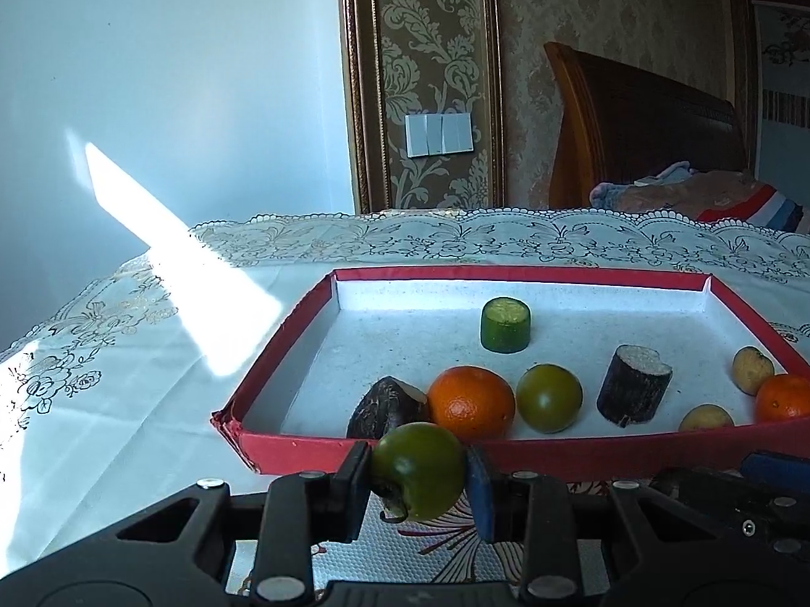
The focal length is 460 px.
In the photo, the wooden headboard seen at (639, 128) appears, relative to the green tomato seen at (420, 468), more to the right.
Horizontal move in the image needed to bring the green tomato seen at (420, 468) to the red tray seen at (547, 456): right.
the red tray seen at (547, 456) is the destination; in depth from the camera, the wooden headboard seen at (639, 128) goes closer
